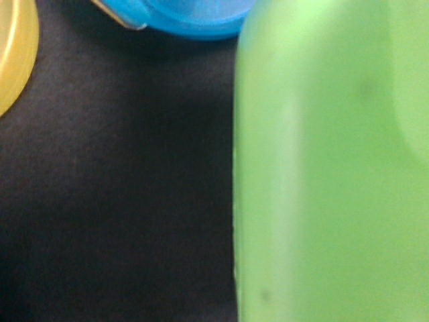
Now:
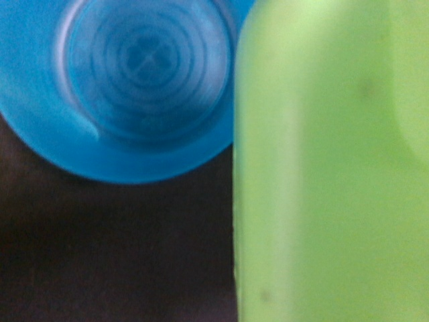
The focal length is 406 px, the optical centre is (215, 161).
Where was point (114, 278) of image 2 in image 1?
[162, 172]
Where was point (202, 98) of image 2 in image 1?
out of view
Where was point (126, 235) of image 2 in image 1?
[175, 126]
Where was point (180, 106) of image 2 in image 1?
out of view
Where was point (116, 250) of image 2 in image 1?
[165, 142]
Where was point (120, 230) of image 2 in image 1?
[170, 121]
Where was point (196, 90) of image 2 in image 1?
out of view
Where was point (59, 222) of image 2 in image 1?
[105, 111]
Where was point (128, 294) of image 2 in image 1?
[176, 189]
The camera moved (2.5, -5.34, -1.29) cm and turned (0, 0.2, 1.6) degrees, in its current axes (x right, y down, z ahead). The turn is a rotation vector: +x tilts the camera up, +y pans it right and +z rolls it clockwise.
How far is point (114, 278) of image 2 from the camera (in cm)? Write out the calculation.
Match in image 1: (162, 172)
Lens distortion: small
Without the rotation = (162, 172) rotated by (0, -0.2, -1.6) degrees = (161, 174)
Parallax in y = 174 - 278 = -104 px
Pixels from centre = 174 - 161 = 13 px
Depth = (focal length * move down - pixels from centre * move ahead) / parallax = (406 * (-5.34) - 13 * (-1.29)) / (-104) = (-2168.04 - (-16.77)) / (-104) = -2151.27 / (-104) = 20.7 cm
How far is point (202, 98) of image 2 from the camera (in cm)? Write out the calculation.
Match in image 1: out of view, so can't triangulate
Depth ≈ 20.5 cm
